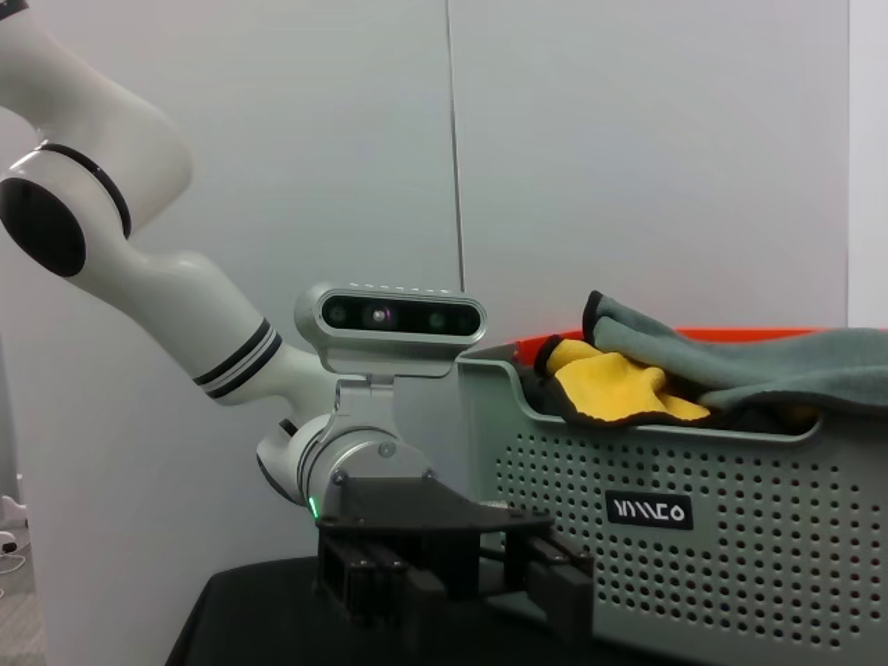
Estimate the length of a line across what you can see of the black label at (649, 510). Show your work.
Physical size ≈ 5.4 cm
Opposite edges: (607, 508), (692, 513)
Size in pixels = √((692 - 607)² + (513 - 508)²) = 85 px
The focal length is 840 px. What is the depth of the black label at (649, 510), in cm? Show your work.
Distance = focal length · physical size / size in pixels = 840 · 5.4 / 85 = 53.4 cm
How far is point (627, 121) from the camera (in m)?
0.766
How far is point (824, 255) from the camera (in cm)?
82.9
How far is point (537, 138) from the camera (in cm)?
75.2
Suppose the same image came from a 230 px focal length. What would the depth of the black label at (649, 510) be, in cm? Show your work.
Distance = focal length · physical size / size in pixels = 230 · 5.4 / 85 = 14.6 cm
